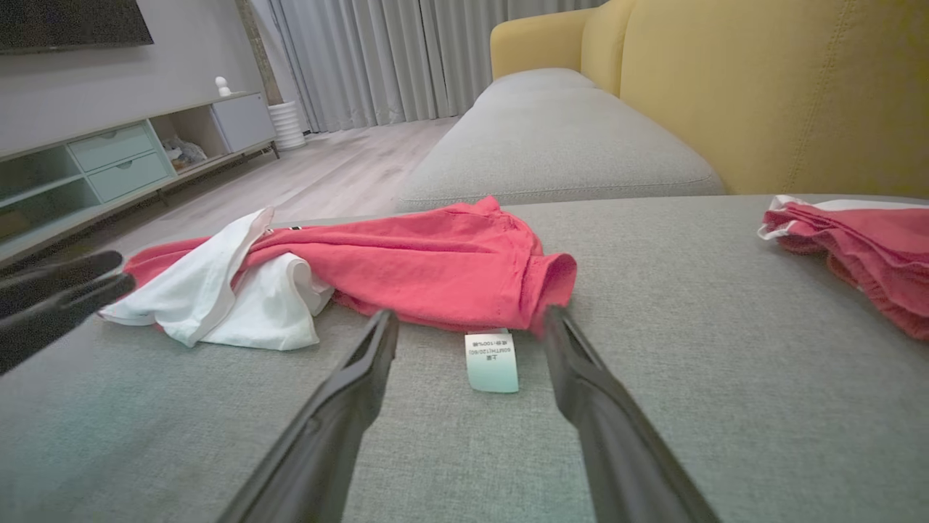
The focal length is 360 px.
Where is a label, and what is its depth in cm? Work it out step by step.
Location: (492, 361)
Opposite edges: (488, 332), (494, 392)
Size in pixels = √((494 - 488)² + (392 - 332)²) = 60 px
Real size ≈ 3.1 cm
Depth = focal length × real size / size in pixels = 360 × 3.1 / 60 = 18.6 cm
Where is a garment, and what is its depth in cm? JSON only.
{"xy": [421, 261], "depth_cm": 24.6}
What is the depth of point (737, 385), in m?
0.171
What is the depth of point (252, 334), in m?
0.246
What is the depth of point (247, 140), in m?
2.480
